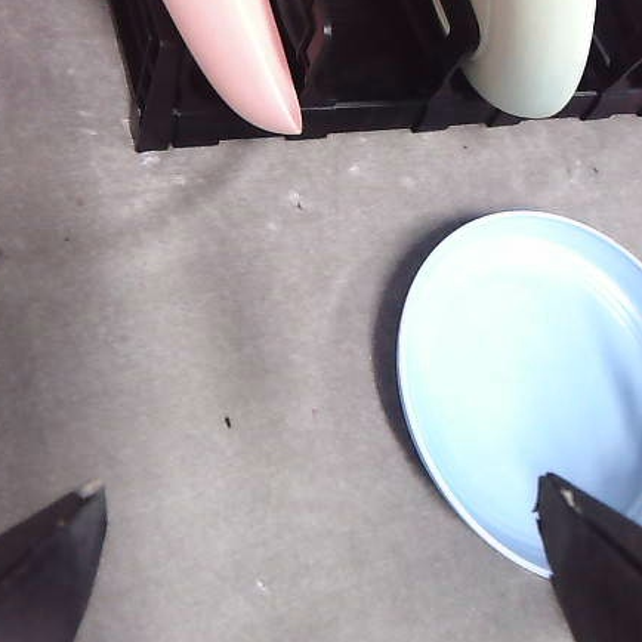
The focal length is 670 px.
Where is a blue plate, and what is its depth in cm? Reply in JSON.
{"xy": [555, 380], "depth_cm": 38.8}
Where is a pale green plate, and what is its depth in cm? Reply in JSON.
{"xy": [528, 40], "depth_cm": 29.2}
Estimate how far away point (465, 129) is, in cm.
41.6
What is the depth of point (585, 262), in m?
0.403
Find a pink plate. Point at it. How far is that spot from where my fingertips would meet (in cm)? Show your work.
Where the fingertips would meet: pixel (328, 498), depth ~ 12.3 cm
Pink plate: pixel (232, 49), depth ~ 23.9 cm
Forward = object depth - fingertip depth = 23.9 - 12.3 = 11.6 cm
Right of the fingertips ~ -3.3 cm
Down from the fingertips ~ -13.1 cm
Total distance = sqrt(forward**2 + right**2 + down**2) = sqrt(11.6**2 + (-3.3)**2 + (-13.1)**2) = 17.8 cm
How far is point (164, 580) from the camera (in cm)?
28.2
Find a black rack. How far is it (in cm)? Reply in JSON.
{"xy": [373, 107], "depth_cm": 36.7}
